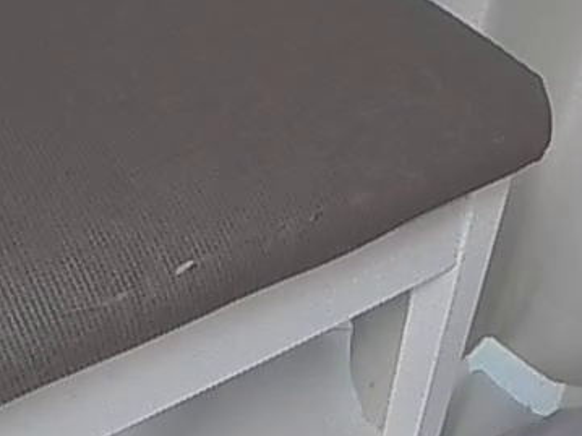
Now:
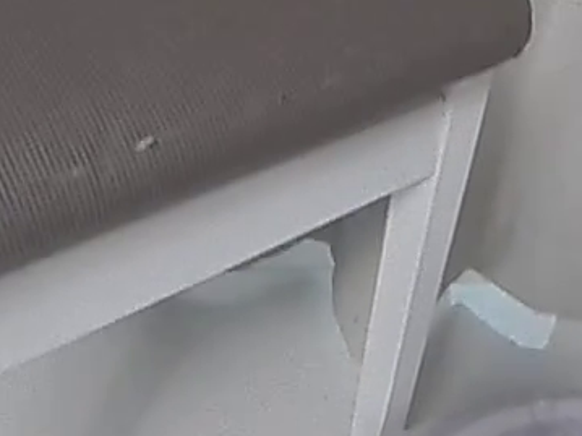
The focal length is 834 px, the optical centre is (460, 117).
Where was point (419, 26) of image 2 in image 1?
[443, 138]
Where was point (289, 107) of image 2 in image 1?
[320, 227]
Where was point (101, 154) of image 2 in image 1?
[142, 280]
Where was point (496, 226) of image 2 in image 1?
[513, 298]
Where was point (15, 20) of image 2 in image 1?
[55, 136]
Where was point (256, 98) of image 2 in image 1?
[290, 219]
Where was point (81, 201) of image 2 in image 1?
[124, 324]
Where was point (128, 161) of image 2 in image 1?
[169, 285]
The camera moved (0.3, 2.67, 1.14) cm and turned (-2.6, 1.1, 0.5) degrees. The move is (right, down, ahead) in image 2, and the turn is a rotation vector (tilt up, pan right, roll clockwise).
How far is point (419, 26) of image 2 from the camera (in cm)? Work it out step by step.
In image 1: (443, 138)
Lens distortion: small
Without the rotation = (443, 138) rotated by (2.6, -1.1, -0.5) degrees = (427, 100)
Disparity in y = 100 - 26 = 74 px
Pixels from centre = 100 - 117 = -17 px
Depth = (focal length · move down - pixels from centre · move ahead) / disparity = (834 · 2.67 - (-17) · 1.14) / 74 = (2226.78 - (-19.38)) / 74 = 2246.16 / 74 = 30.4 cm
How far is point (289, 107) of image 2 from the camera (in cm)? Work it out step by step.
In image 1: (320, 227)
Lens distortion: small
Without the rotation = (320, 227) rotated by (2.6, -1.1, -0.5) degrees = (305, 190)
Disparity in y = 190 - 107 = 83 px
Pixels from centre = 190 - 117 = 73 px
Depth = (focal length · move down - pixels from centre · move ahead) / disparity = (834 · 2.67 - 73 · 1.14) / 83 = (2226.78 - 83.22) / 83 = 2143.56 / 83 = 25.8 cm
